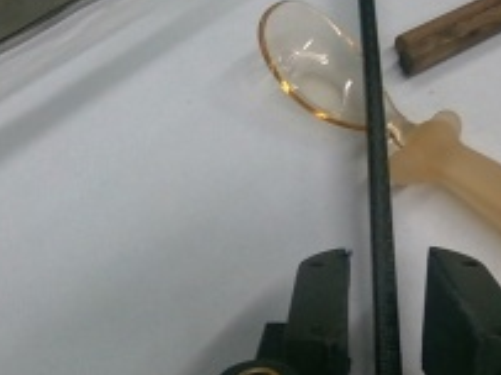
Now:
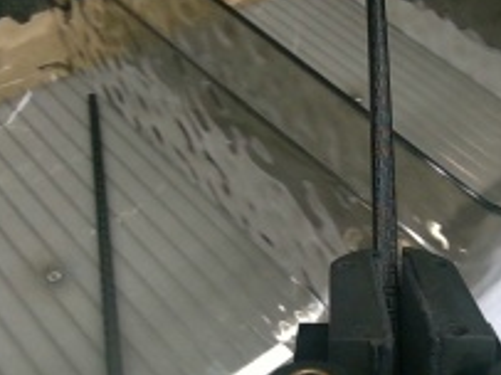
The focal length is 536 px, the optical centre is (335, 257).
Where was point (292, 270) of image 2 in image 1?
out of view
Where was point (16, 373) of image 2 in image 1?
out of view
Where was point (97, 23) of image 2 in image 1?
out of view
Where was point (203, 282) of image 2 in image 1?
out of view
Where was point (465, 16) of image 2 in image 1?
out of view
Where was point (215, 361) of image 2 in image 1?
out of view
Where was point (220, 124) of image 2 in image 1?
out of view
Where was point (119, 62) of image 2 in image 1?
out of view
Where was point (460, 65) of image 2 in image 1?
out of view
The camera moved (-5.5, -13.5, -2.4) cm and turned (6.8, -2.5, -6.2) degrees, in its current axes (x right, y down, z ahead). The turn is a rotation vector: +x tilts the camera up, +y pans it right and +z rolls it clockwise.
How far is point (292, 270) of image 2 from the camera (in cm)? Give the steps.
In image 1: out of view, so can't triangulate
Depth ≈ 22.9 cm
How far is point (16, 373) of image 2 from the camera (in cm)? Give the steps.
In image 1: out of view, so can't triangulate
Depth ≈ 19.7 cm
